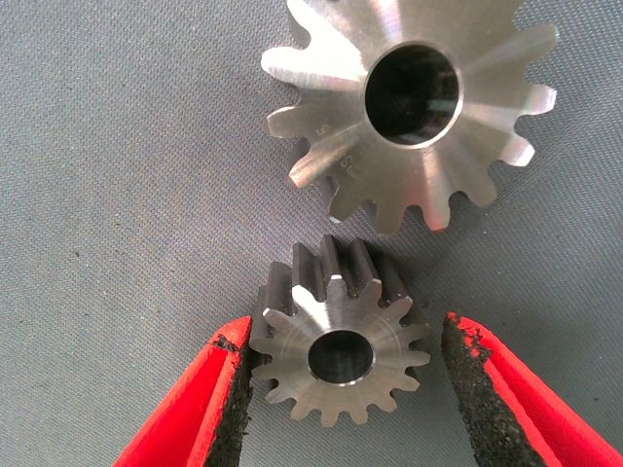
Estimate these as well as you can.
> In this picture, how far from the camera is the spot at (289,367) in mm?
83 millimetres
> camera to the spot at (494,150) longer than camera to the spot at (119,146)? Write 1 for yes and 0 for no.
0
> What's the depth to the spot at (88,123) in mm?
87 millimetres
